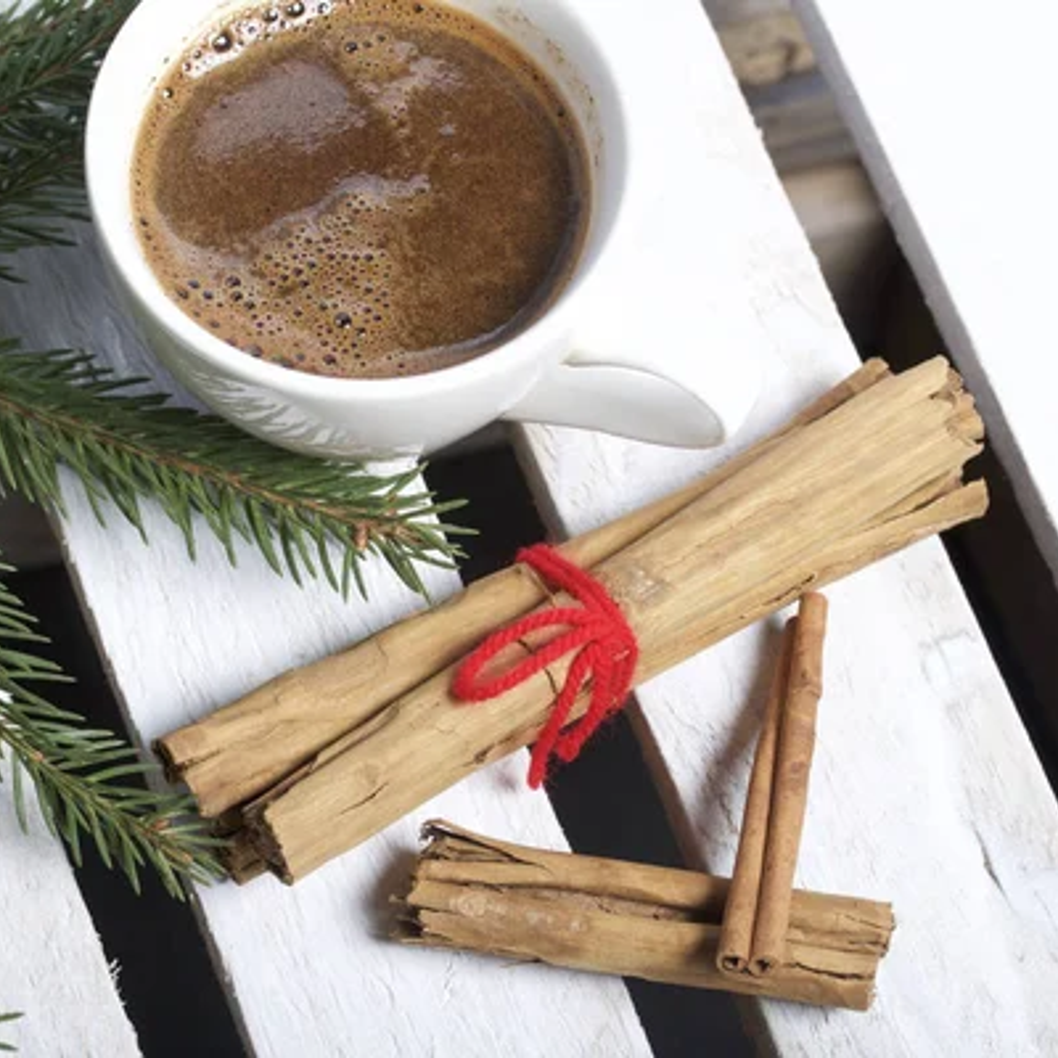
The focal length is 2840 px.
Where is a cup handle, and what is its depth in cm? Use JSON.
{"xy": [644, 395], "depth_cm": 46.8}
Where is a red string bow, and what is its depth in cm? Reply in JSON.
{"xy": [588, 662], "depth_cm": 47.7}
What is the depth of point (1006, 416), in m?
0.52
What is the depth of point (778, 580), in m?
0.49
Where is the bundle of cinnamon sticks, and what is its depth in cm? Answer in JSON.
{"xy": [644, 559], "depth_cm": 48.4}
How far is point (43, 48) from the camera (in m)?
0.48
